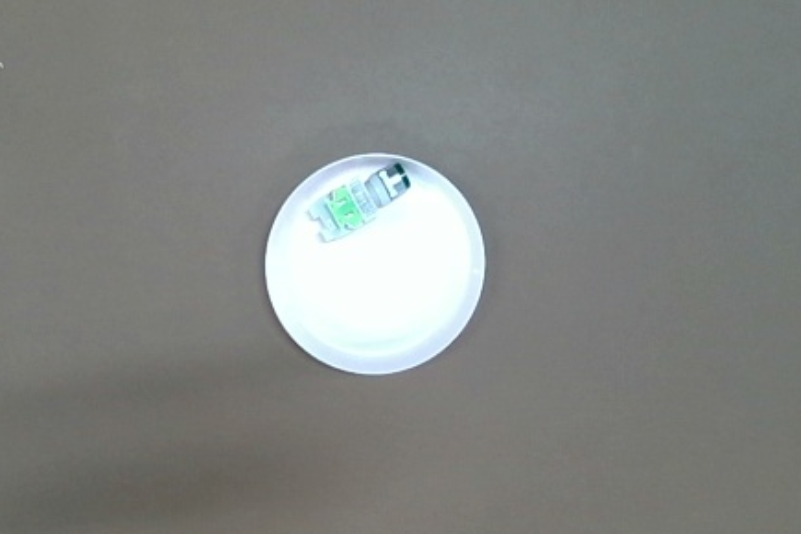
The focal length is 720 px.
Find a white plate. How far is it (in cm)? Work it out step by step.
Location: (374, 299)
Edge pixels: (266, 263), (485, 263)
Apparent span = 485 − 266 = 219 px
Actual span ≈ 18.5 cm
Depth = focal length × actual span ÷ apparent span = 720 × 18.5 ÷ 219 = 60.8 cm
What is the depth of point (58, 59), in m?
0.587
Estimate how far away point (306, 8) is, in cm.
57.9
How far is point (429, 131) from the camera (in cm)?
59.6
